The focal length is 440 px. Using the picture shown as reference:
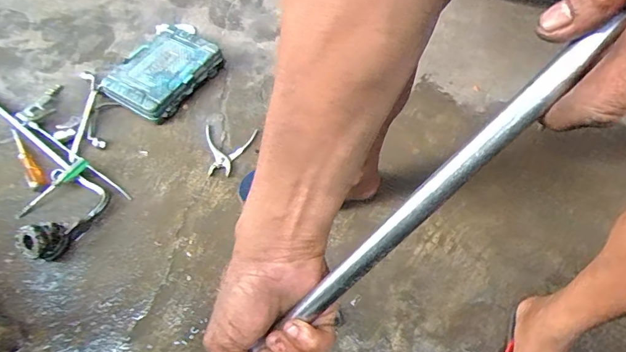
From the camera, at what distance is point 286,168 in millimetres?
285

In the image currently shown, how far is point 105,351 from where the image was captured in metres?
0.72

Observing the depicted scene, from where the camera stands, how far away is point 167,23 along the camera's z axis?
113.6 centimetres

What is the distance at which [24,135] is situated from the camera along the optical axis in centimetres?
96.5

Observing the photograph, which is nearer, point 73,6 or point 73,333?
point 73,333

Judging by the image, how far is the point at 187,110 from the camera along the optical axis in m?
0.98

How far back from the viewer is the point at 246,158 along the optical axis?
35.94 inches

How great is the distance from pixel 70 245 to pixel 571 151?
1.02 m

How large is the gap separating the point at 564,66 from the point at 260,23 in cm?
103.2

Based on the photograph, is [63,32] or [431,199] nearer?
[431,199]

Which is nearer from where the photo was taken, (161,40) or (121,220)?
(121,220)

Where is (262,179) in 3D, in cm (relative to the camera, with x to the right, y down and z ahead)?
(-3.4, 0.2, 29.5)

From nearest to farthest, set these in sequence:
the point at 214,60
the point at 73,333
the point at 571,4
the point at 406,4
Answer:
1. the point at 571,4
2. the point at 406,4
3. the point at 73,333
4. the point at 214,60

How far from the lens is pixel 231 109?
975 millimetres

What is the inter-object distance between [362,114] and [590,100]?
12.1 centimetres

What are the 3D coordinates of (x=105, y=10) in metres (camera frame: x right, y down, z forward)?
(-0.544, -0.433, 1.149)

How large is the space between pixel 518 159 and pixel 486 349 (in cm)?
42.1

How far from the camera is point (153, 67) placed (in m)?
0.97

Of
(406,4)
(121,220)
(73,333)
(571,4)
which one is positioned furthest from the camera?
(121,220)

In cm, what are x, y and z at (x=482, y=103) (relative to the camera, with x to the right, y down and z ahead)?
(38.3, -16.3, 98.6)

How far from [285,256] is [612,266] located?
16.58 inches

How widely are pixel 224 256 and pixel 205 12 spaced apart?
692 millimetres

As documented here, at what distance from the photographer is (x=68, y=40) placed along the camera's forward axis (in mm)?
1086
